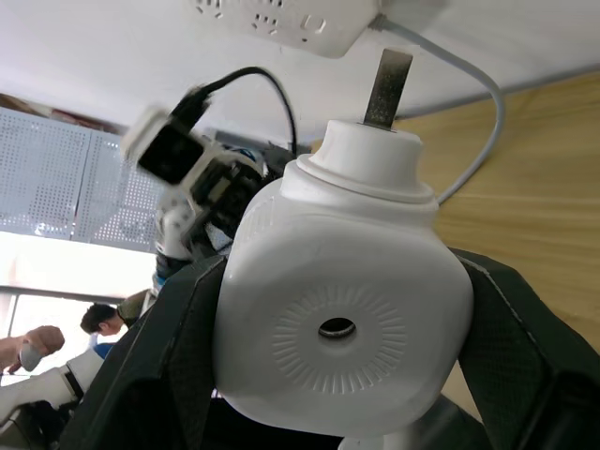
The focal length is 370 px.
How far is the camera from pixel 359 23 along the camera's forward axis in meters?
0.251

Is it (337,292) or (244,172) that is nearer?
(337,292)

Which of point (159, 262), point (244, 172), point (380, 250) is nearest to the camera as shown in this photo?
point (380, 250)

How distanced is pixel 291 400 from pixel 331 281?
3.3 centimetres

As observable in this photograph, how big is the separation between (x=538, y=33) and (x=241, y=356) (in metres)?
0.326

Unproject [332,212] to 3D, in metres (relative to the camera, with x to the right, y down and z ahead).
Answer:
(0.007, -0.002, 0.077)

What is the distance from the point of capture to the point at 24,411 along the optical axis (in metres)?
0.331

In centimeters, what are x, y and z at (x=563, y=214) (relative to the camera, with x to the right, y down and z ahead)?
(20.1, -0.8, 27.8)

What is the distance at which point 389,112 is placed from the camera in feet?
0.272

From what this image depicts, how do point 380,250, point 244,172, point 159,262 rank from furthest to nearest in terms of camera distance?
1. point 159,262
2. point 244,172
3. point 380,250

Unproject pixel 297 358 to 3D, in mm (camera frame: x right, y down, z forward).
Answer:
(-1, 30, 83)

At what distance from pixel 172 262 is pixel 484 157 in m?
0.319

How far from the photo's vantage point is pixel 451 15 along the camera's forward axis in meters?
0.277

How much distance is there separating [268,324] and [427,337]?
35 mm

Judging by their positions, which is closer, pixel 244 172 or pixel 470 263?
pixel 470 263

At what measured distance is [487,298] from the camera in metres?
0.076

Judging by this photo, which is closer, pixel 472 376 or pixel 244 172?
pixel 472 376

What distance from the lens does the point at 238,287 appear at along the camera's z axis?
0.075 meters

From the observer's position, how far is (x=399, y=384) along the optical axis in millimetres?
85

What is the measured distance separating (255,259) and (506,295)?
0.161 ft

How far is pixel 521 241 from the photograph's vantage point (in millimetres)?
306

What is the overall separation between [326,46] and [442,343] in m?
0.255

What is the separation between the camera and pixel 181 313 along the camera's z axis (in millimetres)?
67
